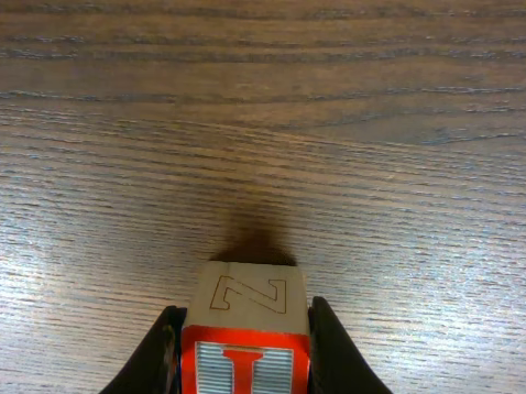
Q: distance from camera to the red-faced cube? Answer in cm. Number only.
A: 7.7
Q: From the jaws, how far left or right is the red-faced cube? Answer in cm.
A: 0.3 to the right
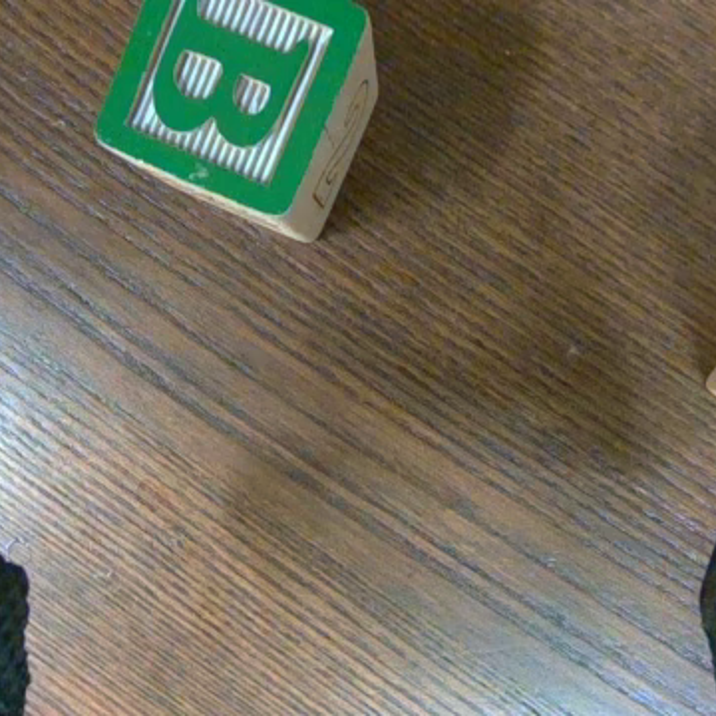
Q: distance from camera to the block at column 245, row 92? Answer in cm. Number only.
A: 8.8
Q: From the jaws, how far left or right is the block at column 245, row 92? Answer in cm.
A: 1.3 to the left
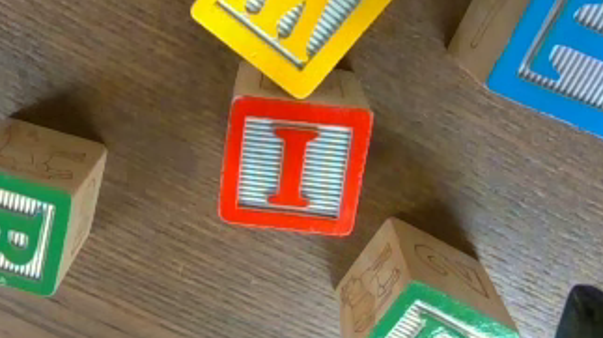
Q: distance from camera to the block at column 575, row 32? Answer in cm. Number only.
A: 11.6
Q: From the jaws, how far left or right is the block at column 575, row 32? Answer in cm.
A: 6.9 to the right
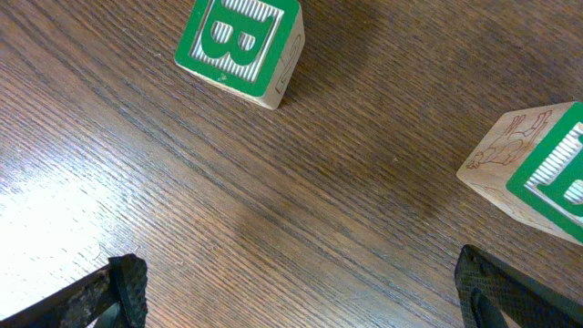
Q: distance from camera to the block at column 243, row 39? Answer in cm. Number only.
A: 8.6
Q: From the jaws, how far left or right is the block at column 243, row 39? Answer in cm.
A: 1.3 to the left
